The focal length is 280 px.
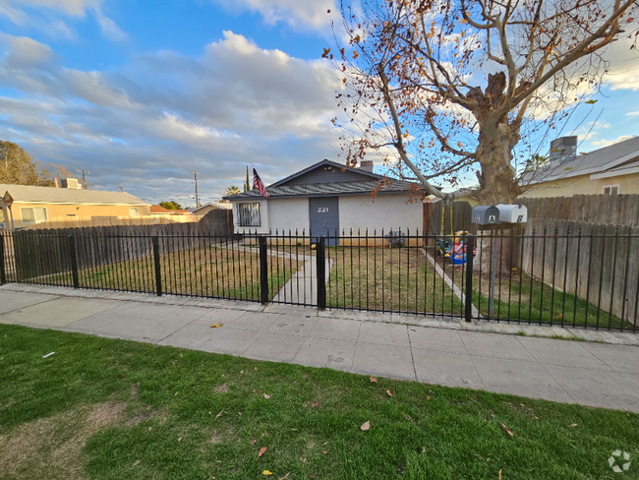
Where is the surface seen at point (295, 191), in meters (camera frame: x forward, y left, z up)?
(15.47, 1.33, 2.68)

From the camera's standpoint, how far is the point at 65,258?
28.3 feet

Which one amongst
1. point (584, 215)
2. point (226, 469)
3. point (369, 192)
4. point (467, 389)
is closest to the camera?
point (226, 469)

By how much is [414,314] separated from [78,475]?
184 inches

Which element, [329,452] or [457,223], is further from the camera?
[457,223]

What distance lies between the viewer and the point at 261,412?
105 inches

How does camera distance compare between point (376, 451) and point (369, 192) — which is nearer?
point (376, 451)

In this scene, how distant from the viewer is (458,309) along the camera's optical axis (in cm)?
547

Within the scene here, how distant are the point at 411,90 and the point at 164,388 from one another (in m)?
8.52

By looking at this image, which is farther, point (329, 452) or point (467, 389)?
point (467, 389)

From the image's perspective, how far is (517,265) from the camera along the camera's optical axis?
27.3 ft

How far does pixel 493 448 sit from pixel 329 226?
1302 cm

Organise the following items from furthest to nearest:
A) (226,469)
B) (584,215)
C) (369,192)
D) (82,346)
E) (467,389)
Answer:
1. (369,192)
2. (584,215)
3. (82,346)
4. (467,389)
5. (226,469)

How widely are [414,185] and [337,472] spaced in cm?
851

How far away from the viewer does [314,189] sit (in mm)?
15273

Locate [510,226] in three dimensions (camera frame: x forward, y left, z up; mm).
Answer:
(4734, -3222, 224)

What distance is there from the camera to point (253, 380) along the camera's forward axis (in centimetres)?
320

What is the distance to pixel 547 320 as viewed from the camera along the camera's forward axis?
15.5 ft

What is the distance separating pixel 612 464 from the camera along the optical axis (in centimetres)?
203

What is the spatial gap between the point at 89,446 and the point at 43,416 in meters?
0.82

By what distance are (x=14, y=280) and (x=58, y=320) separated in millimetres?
4803

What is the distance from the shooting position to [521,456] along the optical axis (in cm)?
212

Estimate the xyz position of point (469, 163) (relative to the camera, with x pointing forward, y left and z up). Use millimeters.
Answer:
(8336, -4448, 2260)
